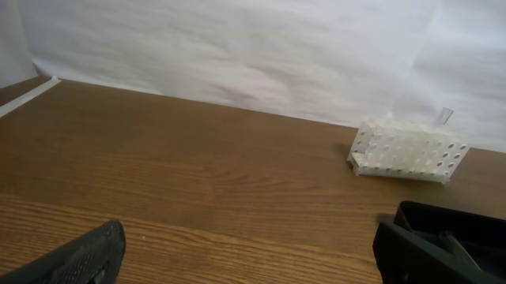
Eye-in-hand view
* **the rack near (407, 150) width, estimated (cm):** 10.0
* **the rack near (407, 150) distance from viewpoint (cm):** 44.2
